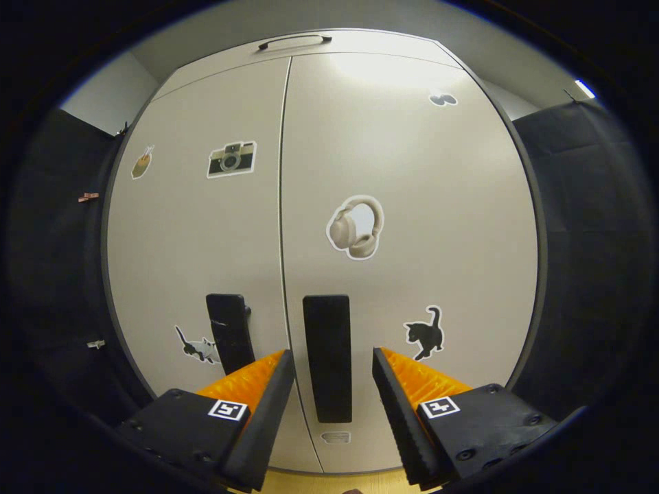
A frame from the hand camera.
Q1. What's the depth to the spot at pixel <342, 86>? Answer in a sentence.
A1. The distance from the camera to the spot at pixel <342, 86> is 20.7 centimetres.

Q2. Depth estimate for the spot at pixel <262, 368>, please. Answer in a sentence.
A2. Judging by eye, the spot at pixel <262, 368> is 10.7 centimetres from the camera.

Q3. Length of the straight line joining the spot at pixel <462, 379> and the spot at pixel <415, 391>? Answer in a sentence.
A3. The spot at pixel <462, 379> and the spot at pixel <415, 391> sit about 18.8 centimetres from each other.

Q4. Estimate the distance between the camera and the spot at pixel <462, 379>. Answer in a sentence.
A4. From the lens, the spot at pixel <462, 379> is about 17.6 centimetres away.

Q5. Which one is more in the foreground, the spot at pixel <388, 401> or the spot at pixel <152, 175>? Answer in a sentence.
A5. The nearer to the camera, of the spot at pixel <388, 401> and the spot at pixel <152, 175>, is the spot at pixel <388, 401>.

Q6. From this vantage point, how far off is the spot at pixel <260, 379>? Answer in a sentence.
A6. The z-distance from the camera to the spot at pixel <260, 379> is 9.2 centimetres.

